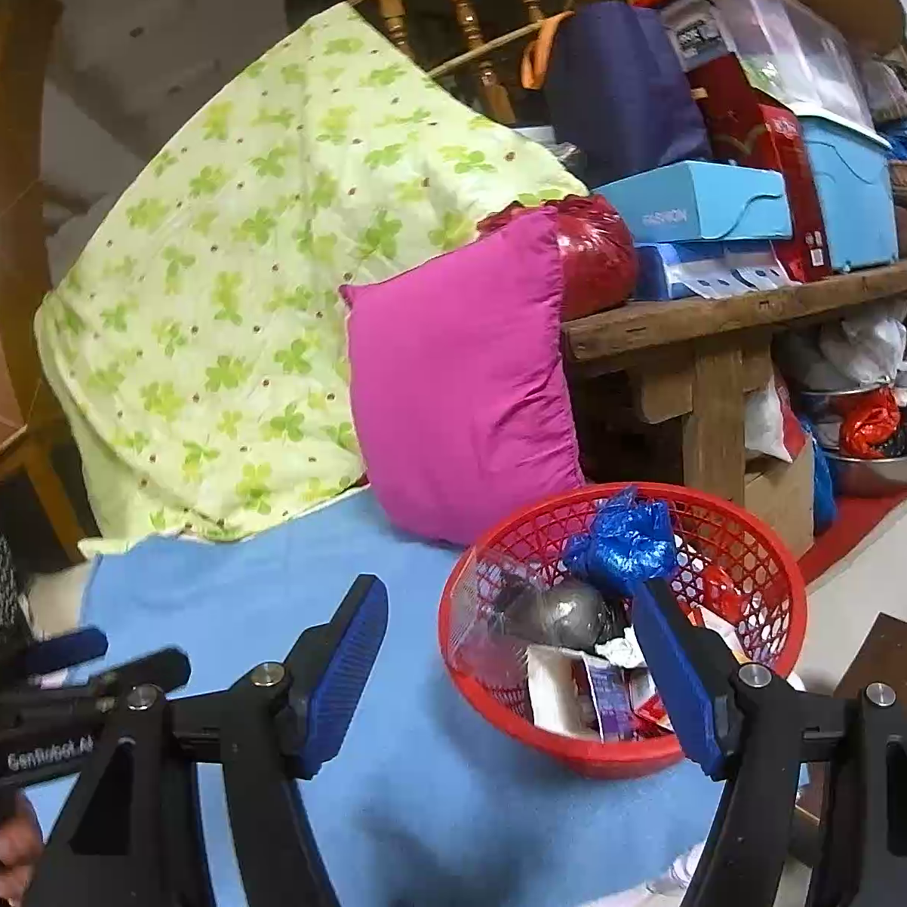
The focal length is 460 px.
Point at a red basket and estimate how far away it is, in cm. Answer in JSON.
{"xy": [714, 530], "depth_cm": 34.4}
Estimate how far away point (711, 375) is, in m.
0.593
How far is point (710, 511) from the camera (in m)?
0.344
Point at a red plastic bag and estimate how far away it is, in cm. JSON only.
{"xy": [596, 247], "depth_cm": 50.7}
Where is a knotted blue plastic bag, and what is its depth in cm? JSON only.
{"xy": [625, 547], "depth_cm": 30.8}
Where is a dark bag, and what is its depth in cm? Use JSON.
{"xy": [617, 90], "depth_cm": 53.9}
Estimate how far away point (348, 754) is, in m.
0.328
